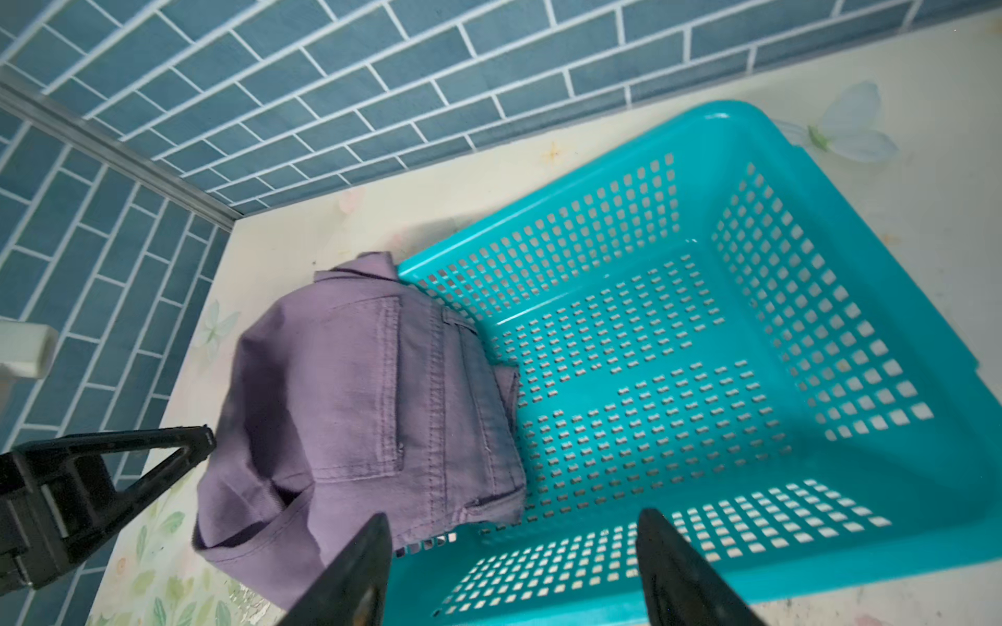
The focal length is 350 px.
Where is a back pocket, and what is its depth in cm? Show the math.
Location: (342, 350)
Endpoints: (342, 306), (344, 480)
Apparent size = sqrt((344 - 342)**2 + (480 - 306)**2) = 174 px
Actual size ~ 12.2 cm
Distance from the camera = focal length * actual size / apparent size = 350 * 12.2 / 174 = 24.5 cm
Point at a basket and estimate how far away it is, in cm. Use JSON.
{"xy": [753, 387], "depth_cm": 26.4}
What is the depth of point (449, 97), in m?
0.442
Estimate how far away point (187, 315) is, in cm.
64.3
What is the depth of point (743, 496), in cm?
22.8
